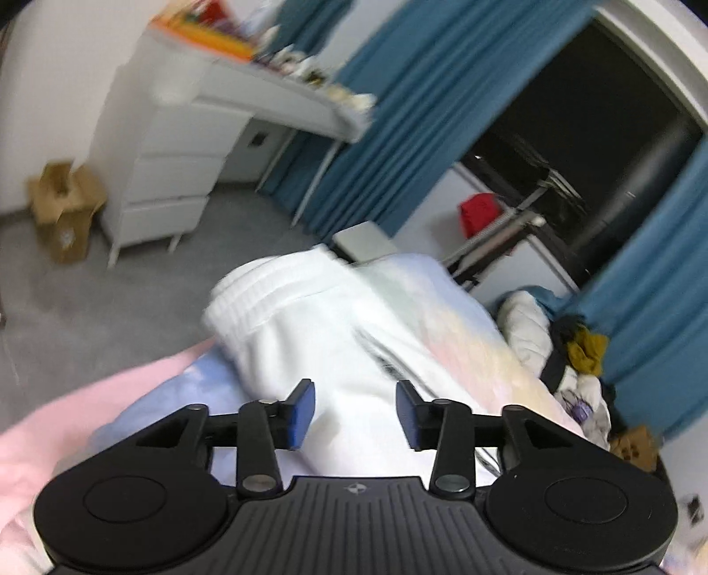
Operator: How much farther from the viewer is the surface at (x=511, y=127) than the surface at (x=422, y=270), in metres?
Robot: 0.820 metres behind.
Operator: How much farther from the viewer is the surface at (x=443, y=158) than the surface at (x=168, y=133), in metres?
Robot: 0.849 metres behind.
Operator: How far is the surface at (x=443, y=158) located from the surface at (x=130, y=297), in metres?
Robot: approx 1.627 metres
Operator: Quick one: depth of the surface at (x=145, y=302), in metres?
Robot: The depth is 1.030 metres.
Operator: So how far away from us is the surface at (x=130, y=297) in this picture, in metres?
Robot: I'd say 0.997 metres.
